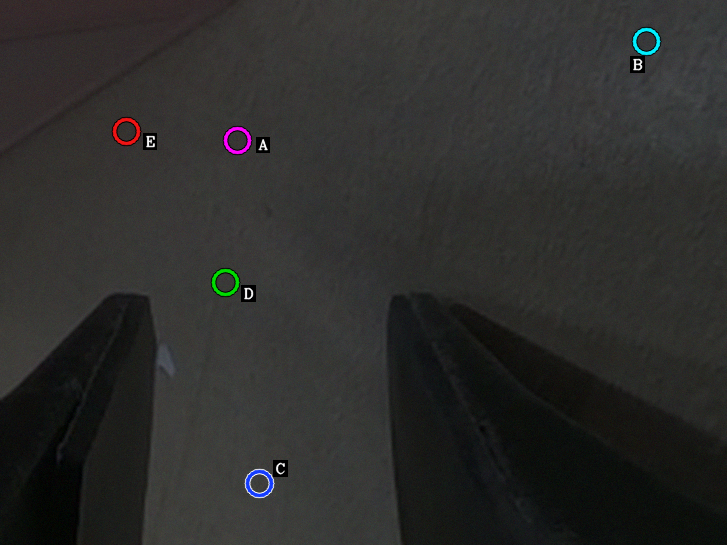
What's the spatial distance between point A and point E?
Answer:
3.0 cm
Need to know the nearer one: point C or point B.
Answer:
point B
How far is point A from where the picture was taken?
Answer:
17.5 cm
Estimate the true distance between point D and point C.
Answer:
3.2 cm
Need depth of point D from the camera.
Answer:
18.6 cm
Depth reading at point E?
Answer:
19.8 cm
